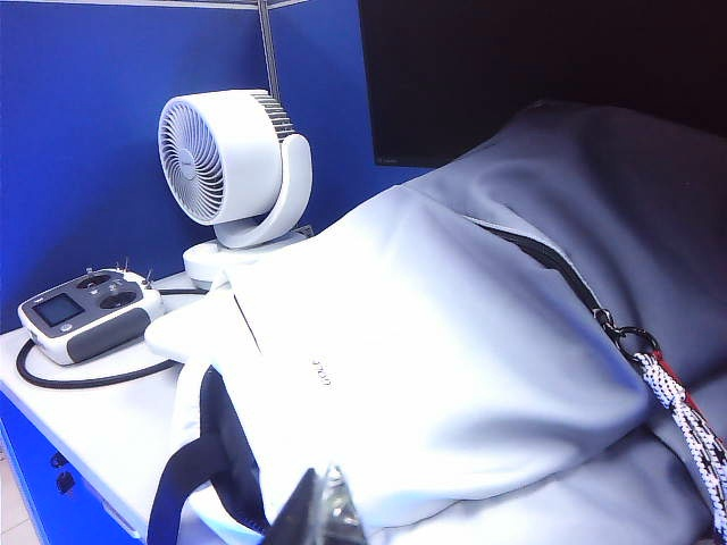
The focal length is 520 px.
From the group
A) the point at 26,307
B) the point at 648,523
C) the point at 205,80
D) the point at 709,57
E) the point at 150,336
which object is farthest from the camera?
the point at 205,80

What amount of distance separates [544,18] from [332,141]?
0.529 meters

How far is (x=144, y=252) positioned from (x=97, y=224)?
0.090m

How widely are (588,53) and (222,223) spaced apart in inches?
21.54

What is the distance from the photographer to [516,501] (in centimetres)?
26.1

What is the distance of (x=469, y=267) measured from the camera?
33.3cm

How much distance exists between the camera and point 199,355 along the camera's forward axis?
17.47 inches

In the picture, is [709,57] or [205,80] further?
[205,80]

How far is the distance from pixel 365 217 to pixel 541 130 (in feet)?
0.521

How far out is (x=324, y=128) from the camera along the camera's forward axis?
97.9 centimetres

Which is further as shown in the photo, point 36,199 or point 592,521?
point 36,199

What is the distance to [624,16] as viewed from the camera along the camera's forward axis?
1.505 ft

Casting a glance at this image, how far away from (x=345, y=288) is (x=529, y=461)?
0.544ft

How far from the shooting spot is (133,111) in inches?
32.36

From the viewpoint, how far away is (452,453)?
0.274 metres

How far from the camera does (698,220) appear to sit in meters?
0.311

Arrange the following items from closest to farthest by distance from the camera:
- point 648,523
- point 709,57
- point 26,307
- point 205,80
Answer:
point 648,523 < point 709,57 < point 26,307 < point 205,80

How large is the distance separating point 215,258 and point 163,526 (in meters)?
0.504

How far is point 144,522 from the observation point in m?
0.398

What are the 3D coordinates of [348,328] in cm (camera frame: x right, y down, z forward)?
(-1.4, 3.8, 34.0)

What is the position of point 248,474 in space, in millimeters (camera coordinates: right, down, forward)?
(-84, 139, 356)

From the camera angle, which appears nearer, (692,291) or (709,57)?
(692,291)

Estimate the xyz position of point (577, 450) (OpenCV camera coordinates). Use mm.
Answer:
(108, 93, 269)
